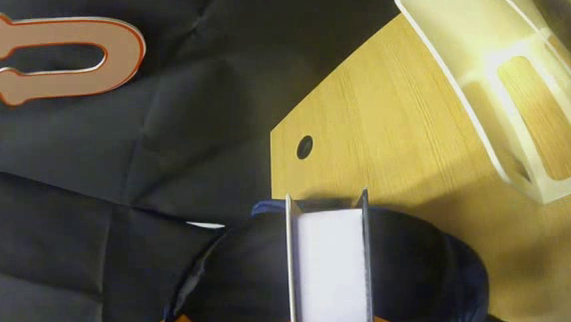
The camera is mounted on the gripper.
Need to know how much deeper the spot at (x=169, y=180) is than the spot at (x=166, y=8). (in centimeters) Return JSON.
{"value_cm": 36.6}
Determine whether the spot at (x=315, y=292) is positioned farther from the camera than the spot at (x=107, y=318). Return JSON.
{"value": false}
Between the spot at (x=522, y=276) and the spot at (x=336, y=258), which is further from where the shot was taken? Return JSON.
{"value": "spot at (x=522, y=276)"}
